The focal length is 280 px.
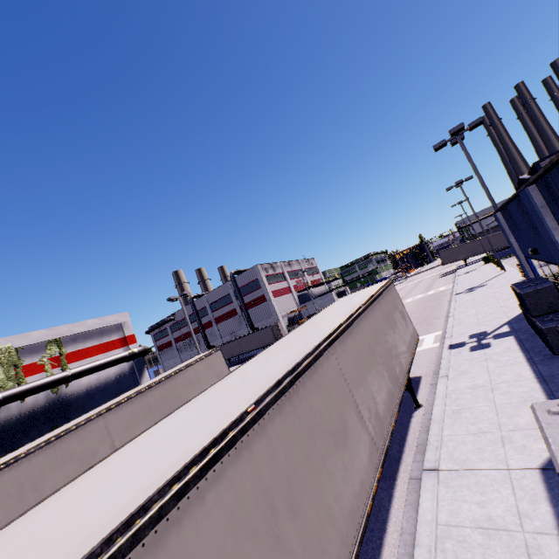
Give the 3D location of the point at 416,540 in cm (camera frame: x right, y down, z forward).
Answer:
(236, 450, 482)

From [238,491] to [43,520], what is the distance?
224 centimetres

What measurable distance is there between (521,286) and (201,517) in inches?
480

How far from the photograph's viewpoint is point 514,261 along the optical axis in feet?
106

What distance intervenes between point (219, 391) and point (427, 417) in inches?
262

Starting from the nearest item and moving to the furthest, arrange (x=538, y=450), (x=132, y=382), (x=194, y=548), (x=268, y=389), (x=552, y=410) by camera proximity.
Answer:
(x=194, y=548) → (x=268, y=389) → (x=552, y=410) → (x=538, y=450) → (x=132, y=382)

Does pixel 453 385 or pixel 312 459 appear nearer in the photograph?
pixel 312 459

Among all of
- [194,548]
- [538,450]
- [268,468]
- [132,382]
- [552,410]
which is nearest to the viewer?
[194,548]

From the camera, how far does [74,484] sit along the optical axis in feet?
12.9

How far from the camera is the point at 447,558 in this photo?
172 inches

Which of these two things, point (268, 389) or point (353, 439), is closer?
point (268, 389)

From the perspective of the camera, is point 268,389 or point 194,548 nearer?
point 194,548

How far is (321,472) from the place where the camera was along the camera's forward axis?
4.33 metres

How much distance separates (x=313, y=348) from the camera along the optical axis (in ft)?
18.2

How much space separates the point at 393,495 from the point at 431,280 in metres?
52.9

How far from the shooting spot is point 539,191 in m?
7.14

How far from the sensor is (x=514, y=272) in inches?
987

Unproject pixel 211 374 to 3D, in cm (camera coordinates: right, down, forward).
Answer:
(-427, 598, 1762)

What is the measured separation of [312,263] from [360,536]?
67.3 meters

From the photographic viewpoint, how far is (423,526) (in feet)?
16.4

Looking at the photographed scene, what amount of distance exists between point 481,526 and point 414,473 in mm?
1924

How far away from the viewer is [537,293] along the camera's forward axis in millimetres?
9328

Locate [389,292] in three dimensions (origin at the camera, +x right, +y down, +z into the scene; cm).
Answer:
(452, 52, 1142)
